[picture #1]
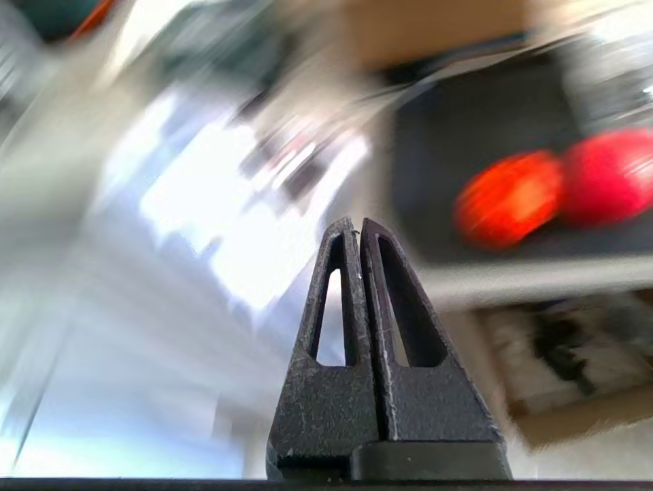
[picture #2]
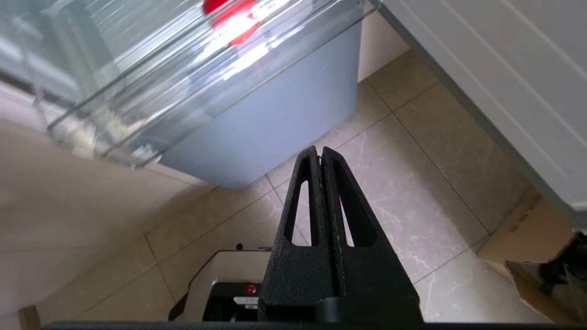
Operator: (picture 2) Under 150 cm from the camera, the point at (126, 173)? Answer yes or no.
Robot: Yes
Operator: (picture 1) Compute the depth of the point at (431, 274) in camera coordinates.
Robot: From the lens, the point at (431, 274) is about 49.7 cm away.
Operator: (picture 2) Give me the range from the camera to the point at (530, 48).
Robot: The picture puts the point at (530, 48) at a depth of 26.3 cm.
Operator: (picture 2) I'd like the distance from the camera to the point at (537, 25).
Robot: Along the camera's viewing axis, the point at (537, 25) is 24.4 cm out.
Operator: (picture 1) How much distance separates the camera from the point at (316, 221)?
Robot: The camera sees the point at (316, 221) at a depth of 53.8 cm.
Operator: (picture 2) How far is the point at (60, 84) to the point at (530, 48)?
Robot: The 3D distance between the point at (60, 84) and the point at (530, 48) comes to 62.7 cm.
